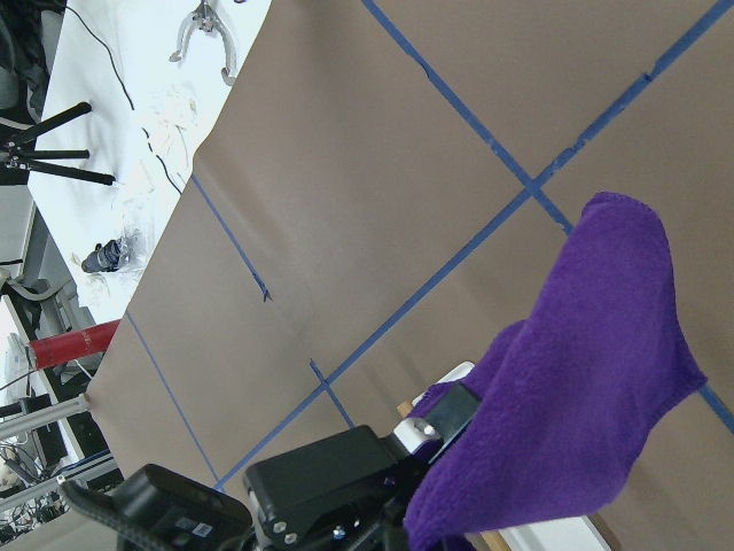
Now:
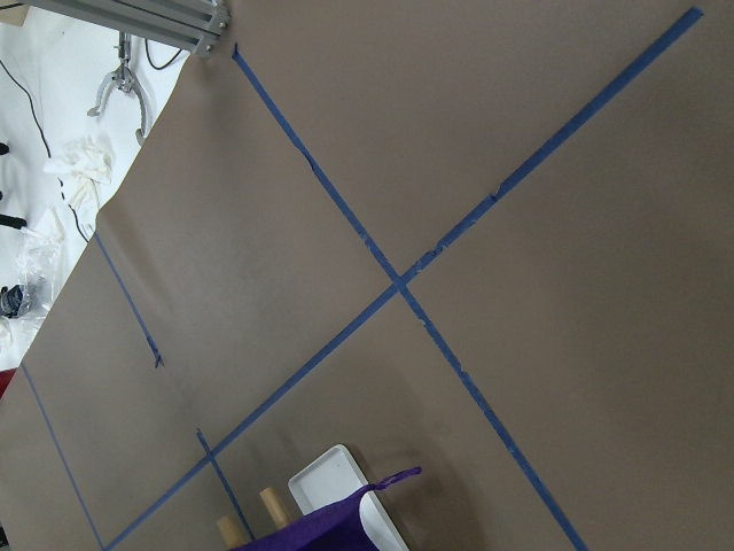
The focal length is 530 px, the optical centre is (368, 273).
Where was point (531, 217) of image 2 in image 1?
[695, 94]
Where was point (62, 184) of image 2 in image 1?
[148, 135]
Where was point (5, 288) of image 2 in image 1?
[99, 245]
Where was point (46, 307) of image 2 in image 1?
[141, 258]
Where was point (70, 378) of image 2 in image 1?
[176, 321]
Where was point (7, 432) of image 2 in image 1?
[116, 378]
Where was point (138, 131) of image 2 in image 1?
[223, 70]
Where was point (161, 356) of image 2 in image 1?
[268, 290]
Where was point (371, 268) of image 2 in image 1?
[498, 174]
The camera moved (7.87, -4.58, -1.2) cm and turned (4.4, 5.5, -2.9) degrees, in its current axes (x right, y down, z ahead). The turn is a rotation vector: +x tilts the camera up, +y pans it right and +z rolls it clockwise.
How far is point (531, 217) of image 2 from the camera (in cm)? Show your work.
In image 1: (695, 94)
Lens distortion: small
With the camera's turn undone = (695, 94) rotated by (-4.4, -5.5, 2.9) degrees = (630, 160)
Disparity in x = 630 - 531 = 99 px
Pixels from centre = 630 - 368 = 262 px
Depth = (focal length * move right - pixels from centre * move ahead) / disparity = (530 * 7.87 - 262 * (-1.2)) / 99 = (4171.1 - (-314.4)) / 99 = 4485.5 / 99 = 45.3 cm
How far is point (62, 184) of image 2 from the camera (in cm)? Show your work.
In image 1: (148, 135)
Lens distortion: small
With the camera's turn undone = (148, 135) rotated by (-4.4, -5.5, 2.9) degrees = (97, 160)
Disparity in x = 97 - 62 = 35 px
Pixels from centre = 97 - 368 = -271 px
Depth = (focal length * move right - pixels from centre * move ahead) / disparity = (530 * 7.87 - (-271) * (-1.2)) / 35 = (4171.1 - 325.2) / 35 = 3845.9 / 35 = 109.9 cm
